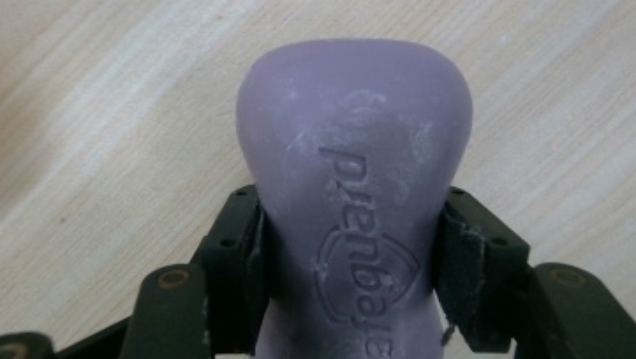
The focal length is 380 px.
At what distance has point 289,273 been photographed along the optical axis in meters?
0.083

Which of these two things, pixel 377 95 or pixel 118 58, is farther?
pixel 118 58

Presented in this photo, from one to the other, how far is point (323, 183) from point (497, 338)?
46 millimetres

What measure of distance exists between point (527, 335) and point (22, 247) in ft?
0.499

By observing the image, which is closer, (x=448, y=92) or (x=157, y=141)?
(x=448, y=92)

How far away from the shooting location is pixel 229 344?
2.90 inches

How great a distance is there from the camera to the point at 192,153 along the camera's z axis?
0.425ft

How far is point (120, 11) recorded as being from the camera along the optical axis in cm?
12.2

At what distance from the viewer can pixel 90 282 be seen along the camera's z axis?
133 millimetres

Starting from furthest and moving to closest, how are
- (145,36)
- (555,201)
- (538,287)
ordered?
(555,201)
(145,36)
(538,287)

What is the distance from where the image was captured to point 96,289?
133 mm

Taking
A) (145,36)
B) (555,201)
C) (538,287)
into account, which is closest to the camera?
(538,287)

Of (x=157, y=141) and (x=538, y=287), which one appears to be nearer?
(x=538, y=287)

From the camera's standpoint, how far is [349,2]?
0.418 feet

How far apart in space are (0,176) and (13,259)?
0.095 ft

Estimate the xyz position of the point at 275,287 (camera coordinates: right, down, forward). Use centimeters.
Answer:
(-1.0, 2.5, 8.7)

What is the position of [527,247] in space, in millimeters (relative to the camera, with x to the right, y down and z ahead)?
(39, 13, 71)

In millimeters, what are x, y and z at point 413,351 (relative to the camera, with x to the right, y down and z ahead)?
(21, 38, 83)

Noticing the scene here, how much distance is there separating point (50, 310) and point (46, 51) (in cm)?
8.9

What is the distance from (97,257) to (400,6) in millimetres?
135

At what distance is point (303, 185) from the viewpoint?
0.075 metres

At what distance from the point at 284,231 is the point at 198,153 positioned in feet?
0.205

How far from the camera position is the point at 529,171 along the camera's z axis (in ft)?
0.463
